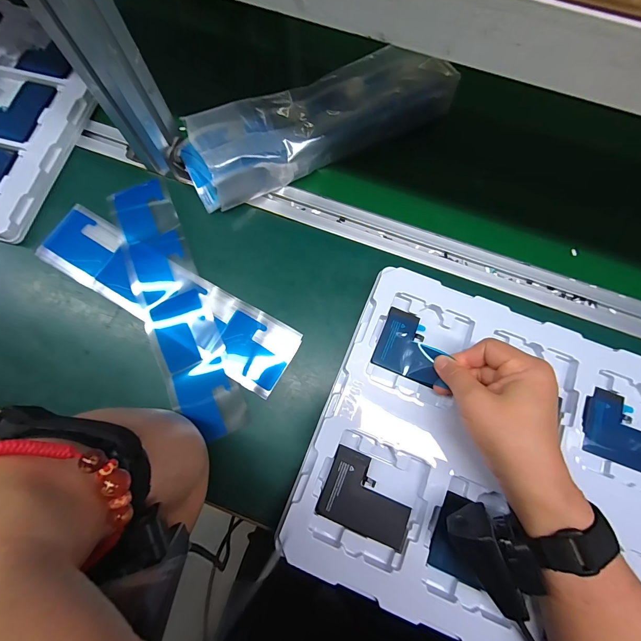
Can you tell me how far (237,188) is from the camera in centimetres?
35.0

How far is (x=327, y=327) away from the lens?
335 mm

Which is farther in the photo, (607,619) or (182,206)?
(182,206)

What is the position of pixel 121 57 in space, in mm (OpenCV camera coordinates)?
(-164, -216, 264)

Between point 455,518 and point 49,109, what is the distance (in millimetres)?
602

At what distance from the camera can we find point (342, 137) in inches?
13.90

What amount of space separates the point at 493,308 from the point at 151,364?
34.2 cm

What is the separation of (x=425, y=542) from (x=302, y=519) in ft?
0.341

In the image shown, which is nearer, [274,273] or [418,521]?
[418,521]

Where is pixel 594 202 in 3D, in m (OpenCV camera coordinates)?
(0.517, -0.222, 0.606)

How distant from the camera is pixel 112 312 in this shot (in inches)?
13.27

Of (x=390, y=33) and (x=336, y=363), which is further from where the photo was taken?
(x=336, y=363)

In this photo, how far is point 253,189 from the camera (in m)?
0.363

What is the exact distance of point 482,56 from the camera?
19.3cm

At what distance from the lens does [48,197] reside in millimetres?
370

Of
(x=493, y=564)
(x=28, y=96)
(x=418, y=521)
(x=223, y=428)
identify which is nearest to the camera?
(x=493, y=564)

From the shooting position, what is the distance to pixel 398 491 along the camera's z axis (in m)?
0.283

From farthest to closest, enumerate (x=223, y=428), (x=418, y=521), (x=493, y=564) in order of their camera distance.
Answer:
(x=223, y=428), (x=418, y=521), (x=493, y=564)

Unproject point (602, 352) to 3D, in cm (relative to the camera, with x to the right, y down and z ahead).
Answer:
(26.4, 3.0, 30.1)

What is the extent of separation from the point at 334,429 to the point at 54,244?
0.363m

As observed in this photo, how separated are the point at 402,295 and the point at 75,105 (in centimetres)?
44.5

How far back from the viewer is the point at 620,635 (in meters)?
0.196

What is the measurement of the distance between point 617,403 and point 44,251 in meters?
0.602
